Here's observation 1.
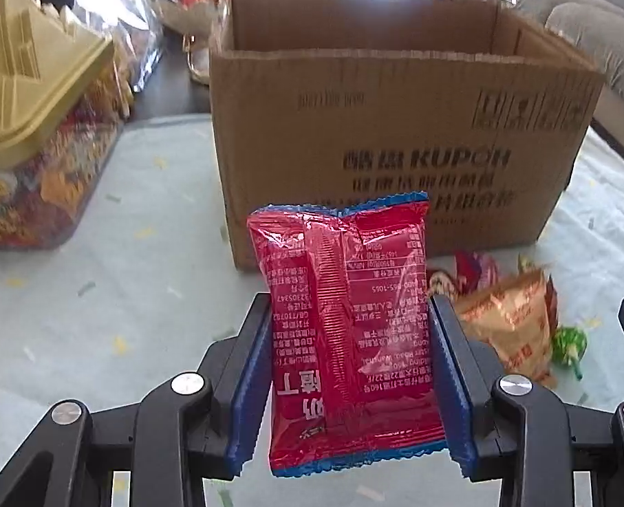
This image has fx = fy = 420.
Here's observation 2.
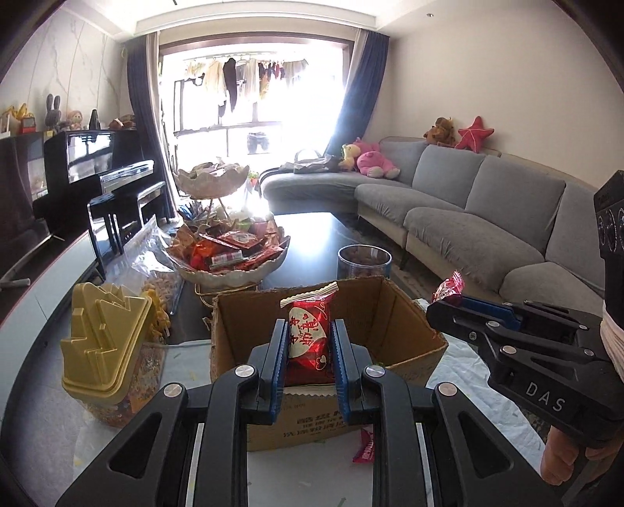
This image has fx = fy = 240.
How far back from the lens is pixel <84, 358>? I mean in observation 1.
23.4 centimeters
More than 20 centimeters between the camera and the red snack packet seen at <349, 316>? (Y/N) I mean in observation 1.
N
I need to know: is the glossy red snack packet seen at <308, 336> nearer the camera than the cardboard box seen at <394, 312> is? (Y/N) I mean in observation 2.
Y
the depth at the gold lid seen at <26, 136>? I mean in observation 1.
22.9 centimeters
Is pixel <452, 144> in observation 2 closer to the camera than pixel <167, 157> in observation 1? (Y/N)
N
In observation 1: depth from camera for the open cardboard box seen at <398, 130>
20.9 centimeters
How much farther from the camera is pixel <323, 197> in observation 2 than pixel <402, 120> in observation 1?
168.0 centimeters
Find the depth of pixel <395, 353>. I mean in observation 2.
31.2 centimeters
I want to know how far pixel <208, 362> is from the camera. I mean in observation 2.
35.3 centimeters
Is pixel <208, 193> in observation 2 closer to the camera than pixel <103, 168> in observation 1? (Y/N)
N
